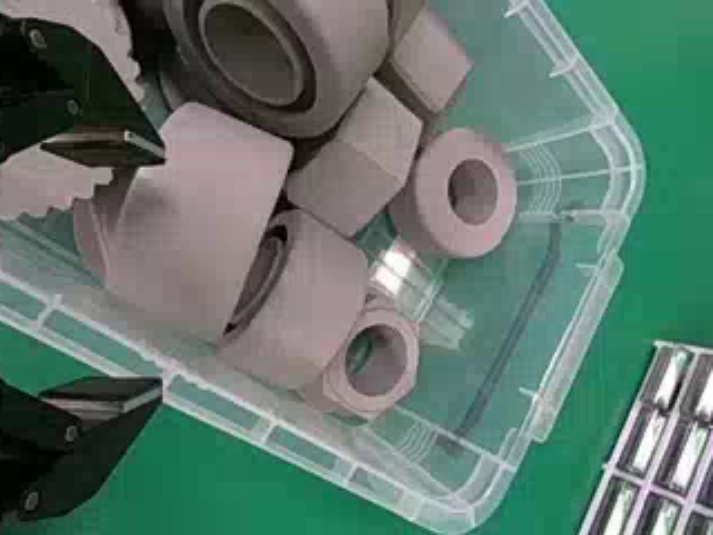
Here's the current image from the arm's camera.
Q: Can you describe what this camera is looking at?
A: A clear plastic bin holding a jumble of grayish parts, including rings, hollow cylinders and nut-like pieces, sits on a green surface. Two black gripper fingers reach in from the left. Part of a gridded rack or tray with shiny sections shows in the lower right corner.
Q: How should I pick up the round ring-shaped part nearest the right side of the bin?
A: Grip it across its outer rim, or put one finger in its hole, and lift it straight up without hitting the bin wall or the parts beside it.
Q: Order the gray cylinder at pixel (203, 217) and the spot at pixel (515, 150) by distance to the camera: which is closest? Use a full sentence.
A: Of the gray cylinder at pixel (203, 217) and the spot at pixel (515, 150), the one in front from the camera's view is the gray cylinder at pixel (203, 217).
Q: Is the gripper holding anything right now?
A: No, the gripper's jaws are open and don't appear to be holding anything.
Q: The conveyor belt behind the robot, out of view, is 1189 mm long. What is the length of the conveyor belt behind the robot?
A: The conveyor belt is 1189 mm long.
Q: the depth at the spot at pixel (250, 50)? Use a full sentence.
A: From where the picture was taken, the spot at pixel (250, 50) is about 0.229 m away.
